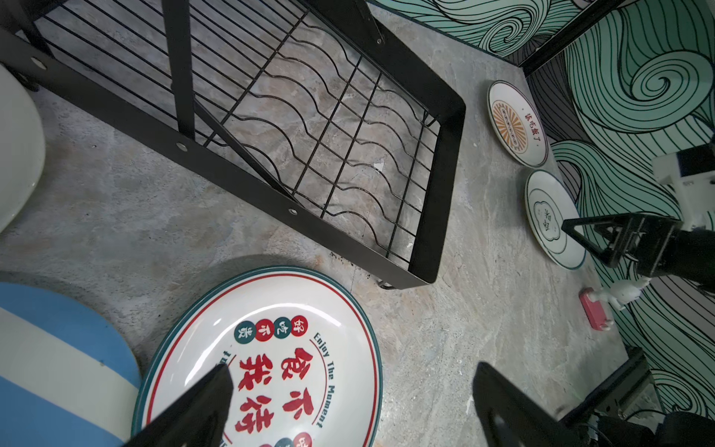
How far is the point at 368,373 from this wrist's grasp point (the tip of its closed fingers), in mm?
183

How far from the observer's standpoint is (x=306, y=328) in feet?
0.82

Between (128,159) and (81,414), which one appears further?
(128,159)

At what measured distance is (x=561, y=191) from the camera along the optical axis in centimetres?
55.8

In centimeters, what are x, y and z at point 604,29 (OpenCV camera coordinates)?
(60.1, -44.3, 59.5)

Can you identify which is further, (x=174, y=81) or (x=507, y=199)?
(x=507, y=199)

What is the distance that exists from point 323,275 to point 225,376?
0.17 m

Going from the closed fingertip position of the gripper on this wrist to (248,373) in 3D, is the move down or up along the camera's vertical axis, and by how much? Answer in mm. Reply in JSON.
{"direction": "down", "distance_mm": 67}

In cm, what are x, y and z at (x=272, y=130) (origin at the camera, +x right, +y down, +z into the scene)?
(-9.2, -10.6, 29.0)

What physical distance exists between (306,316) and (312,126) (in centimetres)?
20.6

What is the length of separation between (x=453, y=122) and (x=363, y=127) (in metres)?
0.15

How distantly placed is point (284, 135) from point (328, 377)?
25.1cm

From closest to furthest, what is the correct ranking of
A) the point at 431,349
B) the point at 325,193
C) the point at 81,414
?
the point at 81,414
the point at 325,193
the point at 431,349

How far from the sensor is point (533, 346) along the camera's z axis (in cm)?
40.7

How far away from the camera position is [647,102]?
0.55m

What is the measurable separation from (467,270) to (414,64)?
29.3 centimetres

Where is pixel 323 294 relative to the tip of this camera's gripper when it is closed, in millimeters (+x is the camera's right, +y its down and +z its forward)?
(-29, 11, 161)

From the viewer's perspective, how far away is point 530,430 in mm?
65

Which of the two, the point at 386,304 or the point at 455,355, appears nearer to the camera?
the point at 386,304

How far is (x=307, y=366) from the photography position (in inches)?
9.56

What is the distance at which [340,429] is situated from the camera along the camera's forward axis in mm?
237

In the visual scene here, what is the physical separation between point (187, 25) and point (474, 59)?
64.7 cm

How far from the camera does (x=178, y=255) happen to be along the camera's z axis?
0.732 ft

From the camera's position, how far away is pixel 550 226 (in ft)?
1.73

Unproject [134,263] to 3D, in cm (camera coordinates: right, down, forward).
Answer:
(-18.1, 2.6, 20.8)

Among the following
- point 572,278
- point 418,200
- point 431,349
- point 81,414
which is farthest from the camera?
point 572,278

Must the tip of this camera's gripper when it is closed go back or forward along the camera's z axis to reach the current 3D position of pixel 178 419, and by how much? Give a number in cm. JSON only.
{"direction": "back", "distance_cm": 2.8}
